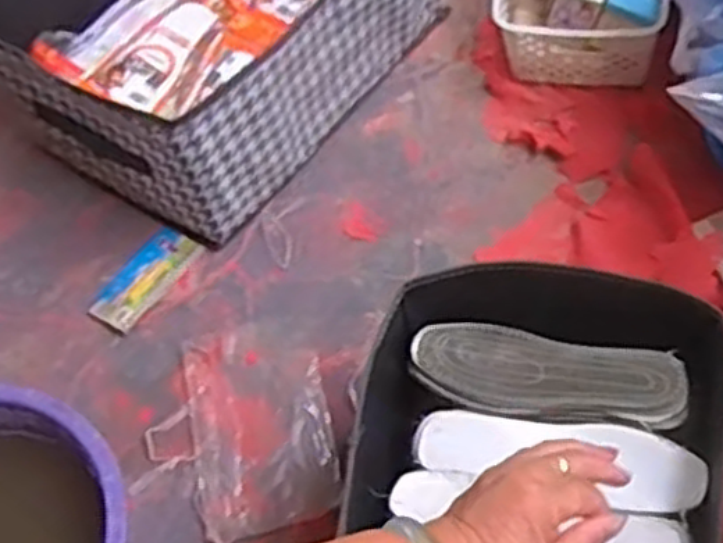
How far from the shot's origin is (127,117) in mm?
931

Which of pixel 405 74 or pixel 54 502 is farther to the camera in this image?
pixel 405 74

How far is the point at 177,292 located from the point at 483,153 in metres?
0.364

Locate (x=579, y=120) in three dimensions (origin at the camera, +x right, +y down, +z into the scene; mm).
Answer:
(250, -173, 1055)

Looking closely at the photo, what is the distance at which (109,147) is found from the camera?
100.8 cm

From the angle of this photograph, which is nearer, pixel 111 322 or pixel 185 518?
pixel 185 518

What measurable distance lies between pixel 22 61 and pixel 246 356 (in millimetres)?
346

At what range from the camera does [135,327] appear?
1.019 m

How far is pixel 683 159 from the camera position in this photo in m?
0.999

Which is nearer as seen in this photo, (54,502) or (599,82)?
(54,502)

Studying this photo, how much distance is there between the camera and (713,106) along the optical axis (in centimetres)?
82.9

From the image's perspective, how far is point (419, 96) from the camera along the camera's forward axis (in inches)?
44.16

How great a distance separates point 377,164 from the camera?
1.070m

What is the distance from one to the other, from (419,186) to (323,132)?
120 mm

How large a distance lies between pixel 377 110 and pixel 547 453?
665 millimetres

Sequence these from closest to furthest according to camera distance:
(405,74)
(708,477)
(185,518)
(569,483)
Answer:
(569,483)
(708,477)
(185,518)
(405,74)

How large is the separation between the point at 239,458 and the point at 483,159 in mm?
426

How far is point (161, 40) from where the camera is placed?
1.120 meters

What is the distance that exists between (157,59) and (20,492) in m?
0.481

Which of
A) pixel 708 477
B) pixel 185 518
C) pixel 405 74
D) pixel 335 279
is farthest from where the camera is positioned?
pixel 405 74

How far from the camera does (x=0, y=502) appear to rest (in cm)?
93.9

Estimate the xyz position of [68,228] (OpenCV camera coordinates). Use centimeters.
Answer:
(-31.0, -4.2, 111.7)

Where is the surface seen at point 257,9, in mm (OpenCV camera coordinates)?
(-109, -298, 1156)
